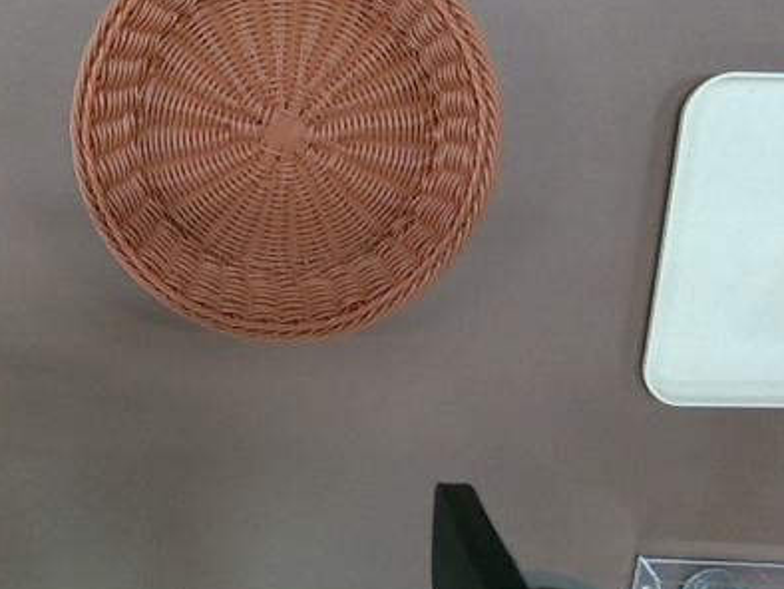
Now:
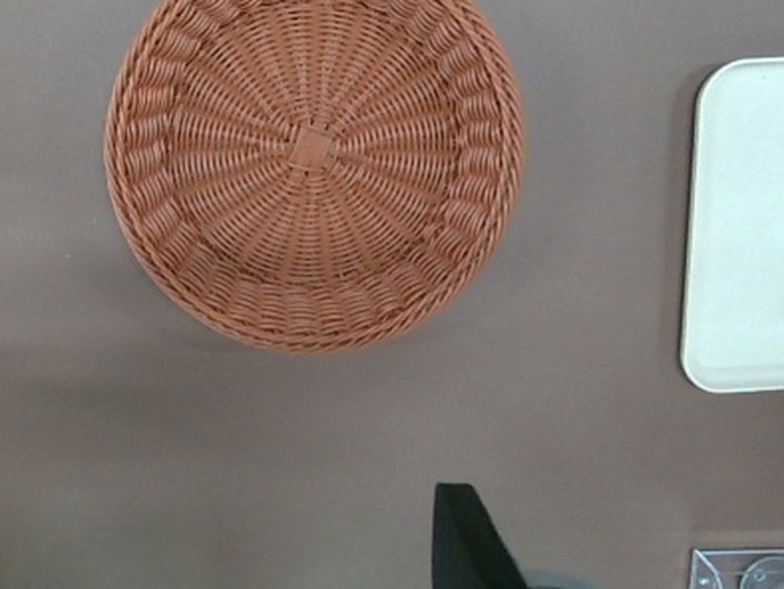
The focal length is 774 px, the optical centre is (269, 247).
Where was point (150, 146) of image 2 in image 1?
[118, 119]
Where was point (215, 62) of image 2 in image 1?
[191, 37]
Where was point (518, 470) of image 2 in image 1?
[471, 468]
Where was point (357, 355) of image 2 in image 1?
[318, 343]
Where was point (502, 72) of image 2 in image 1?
[482, 69]
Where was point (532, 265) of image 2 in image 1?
[500, 266]
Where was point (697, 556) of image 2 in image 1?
[641, 563]
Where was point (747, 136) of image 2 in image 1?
[728, 150]
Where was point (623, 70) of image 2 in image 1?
[609, 74]
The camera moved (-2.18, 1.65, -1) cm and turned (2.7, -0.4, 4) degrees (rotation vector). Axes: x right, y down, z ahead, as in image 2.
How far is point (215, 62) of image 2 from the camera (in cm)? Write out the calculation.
Match in image 1: (191, 37)
Lens distortion: small
Without the rotation = (191, 37) rotated by (-2.7, 0.4, -4) degrees = (184, 81)
Parallax in x = 184 - 215 = -31 px
Pixels from centre = 184 - 269 = -85 px
Depth = (focal length * move right - pixels from centre * move ahead) / parallax = (774 * (-2.18) - (-85) * (-1)) / (-31) = (-1687.32 - 85) / (-31) = -1772.32 / (-31) = 57.2 cm
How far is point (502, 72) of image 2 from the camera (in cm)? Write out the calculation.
Match in image 1: (482, 69)
Lens distortion: small
Without the rotation = (482, 69) rotated by (-2.7, 0.4, -4) degrees = (474, 92)
Parallax in x = 474 - 502 = -28 px
Pixels from centre = 474 - 269 = 205 px
Depth = (focal length * move right - pixels from centre * move ahead) / parallax = (774 * (-2.18) - 205 * (-1)) / (-28) = (-1687.32 - (-205)) / (-28) = -1482.32 / (-28) = 52.9 cm
